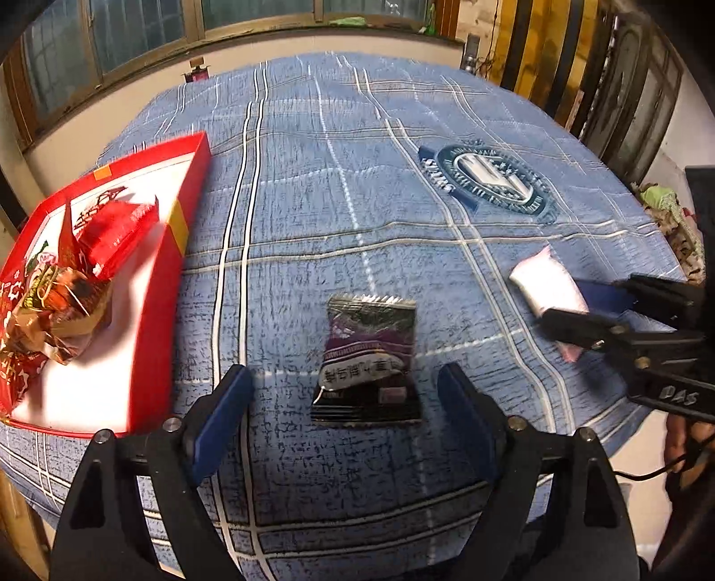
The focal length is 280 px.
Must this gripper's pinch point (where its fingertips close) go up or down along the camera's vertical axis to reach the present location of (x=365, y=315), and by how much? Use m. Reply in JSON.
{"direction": "up", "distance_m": 0.024}

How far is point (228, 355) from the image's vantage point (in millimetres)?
123

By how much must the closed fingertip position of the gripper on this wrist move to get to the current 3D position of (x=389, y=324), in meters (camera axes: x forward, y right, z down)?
(0.000, 0.022, -0.020)

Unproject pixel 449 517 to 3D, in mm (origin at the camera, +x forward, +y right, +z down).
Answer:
(80, 44, 94)

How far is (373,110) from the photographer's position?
0.29 m

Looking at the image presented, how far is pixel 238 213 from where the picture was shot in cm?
18.3

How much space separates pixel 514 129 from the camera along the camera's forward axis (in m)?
0.32

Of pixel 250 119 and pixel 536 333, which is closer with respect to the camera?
pixel 536 333

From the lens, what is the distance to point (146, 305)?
99 mm

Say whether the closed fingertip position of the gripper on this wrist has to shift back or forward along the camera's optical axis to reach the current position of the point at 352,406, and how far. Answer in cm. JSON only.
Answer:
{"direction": "back", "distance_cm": 2.6}

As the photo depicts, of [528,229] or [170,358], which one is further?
[528,229]

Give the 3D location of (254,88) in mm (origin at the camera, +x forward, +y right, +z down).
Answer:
(313, -136, -306)

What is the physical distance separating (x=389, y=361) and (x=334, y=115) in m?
0.29

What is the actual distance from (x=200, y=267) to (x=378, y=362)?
4.73 inches

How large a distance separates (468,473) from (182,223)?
20.7cm

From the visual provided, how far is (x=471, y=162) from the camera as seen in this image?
238 mm

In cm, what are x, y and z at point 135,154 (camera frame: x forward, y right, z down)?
(19.6, -21.7, -14.3)

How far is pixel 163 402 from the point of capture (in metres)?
0.10

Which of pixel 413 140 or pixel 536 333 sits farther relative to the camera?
pixel 413 140

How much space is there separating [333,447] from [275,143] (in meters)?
0.26

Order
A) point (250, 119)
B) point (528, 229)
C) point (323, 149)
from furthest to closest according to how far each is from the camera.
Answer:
point (250, 119), point (323, 149), point (528, 229)

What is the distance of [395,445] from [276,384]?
0.06 m

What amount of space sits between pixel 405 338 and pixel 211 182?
0.21 metres

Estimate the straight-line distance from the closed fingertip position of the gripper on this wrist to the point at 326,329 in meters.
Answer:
0.02

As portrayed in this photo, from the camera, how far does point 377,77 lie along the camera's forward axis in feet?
1.09

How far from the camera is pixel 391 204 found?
188mm

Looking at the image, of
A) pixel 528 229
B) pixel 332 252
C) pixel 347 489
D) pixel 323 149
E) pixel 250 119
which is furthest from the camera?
pixel 250 119
